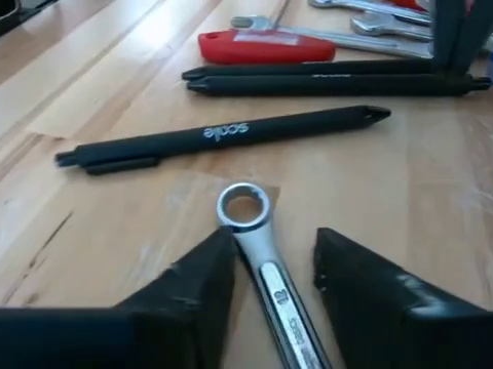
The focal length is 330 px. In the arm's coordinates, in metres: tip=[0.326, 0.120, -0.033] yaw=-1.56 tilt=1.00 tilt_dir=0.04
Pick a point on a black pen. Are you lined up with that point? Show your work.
Black pen: pixel (219, 135)
Going straight down, the gripper lands at: (277, 241)
Gap right in the picture ≈ -0.021 m
Gap up in the picture ≈ 0.043 m
Picture right, in the arm's axes = (cos(yaw), sin(yaw)) = (cos(-1.56), sin(-1.56)) = (0.011, -1.000)
Picture up, in the arm's axes = (-sin(yaw), cos(yaw)) = (1.000, 0.011)
Move = gap right × picture right + gap up × picture up = -0.021 × (0.011, -1.000) + 0.043 × (1.000, 0.011) = (0.043, 0.021) m
New position = tip + move = (0.326, 0.120) + (0.043, 0.021) = (0.369, 0.141) m
Distance to move = √(0.043² + 0.021²) = 0.048 m
Lined up (within 0.02 m)? 0.048 ≥ 0.02, so no
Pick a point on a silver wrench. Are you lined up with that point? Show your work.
Silver wrench: pixel (265, 269)
Going straight down, the gripper lands at: (277, 241)
Gap right in the picture ≈ -0.004 m
Gap up in the picture ≈ -0.014 m
Picture right, in the arm's axes = (cos(yaw), sin(yaw)) = (cos(-1.56), sin(-1.56)) = (0.011, -1.000)
Picture up, in the arm's axes = (-sin(yaw), cos(yaw)) = (1.000, 0.011)
Move = gap right × picture right + gap up × picture up = -0.004 × (0.011, -1.000) + (-0.014) × (1.000, 0.011) = (-0.014, 0.004) m
New position = tip + move = (0.326, 0.120) + (-0.014, 0.004) = (0.312, 0.124) m
Distance to move = √((-0.014)² + 0.004²) = 0.015 m
Lined up (within 0.02 m)? 0.015 < 0.02, so yes
